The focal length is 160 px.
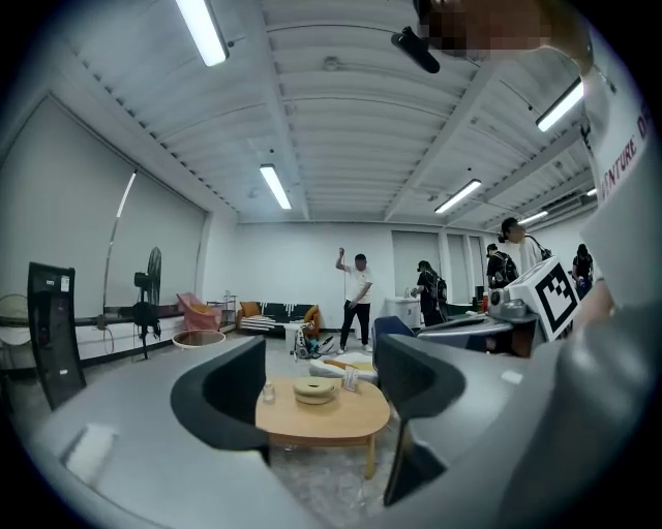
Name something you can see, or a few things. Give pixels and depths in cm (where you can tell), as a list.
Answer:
- table (341, 423)
- jar (270, 392): 65.0 cm
- dish (316, 390): 68.8 cm

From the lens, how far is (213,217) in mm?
2916

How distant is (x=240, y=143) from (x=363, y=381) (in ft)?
9.556

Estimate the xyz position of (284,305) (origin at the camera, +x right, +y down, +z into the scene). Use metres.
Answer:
(-1.029, 1.066, 3.605)

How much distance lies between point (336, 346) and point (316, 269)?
1870mm

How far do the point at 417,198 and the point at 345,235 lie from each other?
1.916 m

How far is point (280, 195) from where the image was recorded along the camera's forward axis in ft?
8.001

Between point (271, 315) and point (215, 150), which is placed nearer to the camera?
point (215, 150)

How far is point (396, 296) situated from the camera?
3836 mm

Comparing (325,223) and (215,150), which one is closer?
(215,150)

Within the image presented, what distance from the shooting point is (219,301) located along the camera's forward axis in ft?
10.506

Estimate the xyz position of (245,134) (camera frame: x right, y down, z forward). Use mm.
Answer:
(-1053, -1630, 1536)

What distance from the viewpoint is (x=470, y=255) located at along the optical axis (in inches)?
154.76

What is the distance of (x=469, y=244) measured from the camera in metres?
3.984

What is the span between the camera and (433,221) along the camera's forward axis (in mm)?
3879

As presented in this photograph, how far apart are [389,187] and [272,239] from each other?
302.7cm

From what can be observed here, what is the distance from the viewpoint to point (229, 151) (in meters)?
1.766

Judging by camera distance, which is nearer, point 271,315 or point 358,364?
point 358,364
